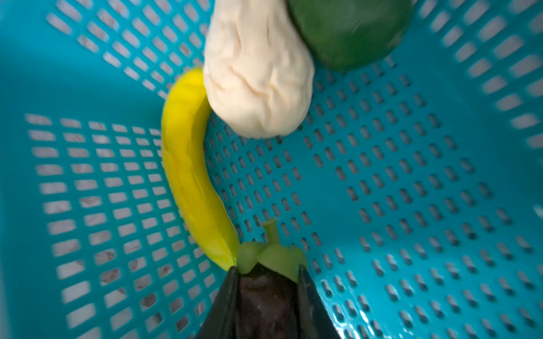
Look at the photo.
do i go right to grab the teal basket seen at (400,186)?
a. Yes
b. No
a. Yes

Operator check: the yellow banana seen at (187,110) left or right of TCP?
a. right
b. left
b. left

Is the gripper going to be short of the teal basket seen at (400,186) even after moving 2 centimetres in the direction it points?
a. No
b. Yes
b. Yes

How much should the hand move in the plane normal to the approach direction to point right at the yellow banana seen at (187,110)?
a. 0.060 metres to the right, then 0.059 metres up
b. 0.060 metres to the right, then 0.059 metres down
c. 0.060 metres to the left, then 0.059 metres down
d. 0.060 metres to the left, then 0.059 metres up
d. 0.060 metres to the left, then 0.059 metres up

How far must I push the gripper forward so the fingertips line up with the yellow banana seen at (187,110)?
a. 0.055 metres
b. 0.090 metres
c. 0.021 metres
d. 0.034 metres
b. 0.090 metres

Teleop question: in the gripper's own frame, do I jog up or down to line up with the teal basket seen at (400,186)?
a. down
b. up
b. up

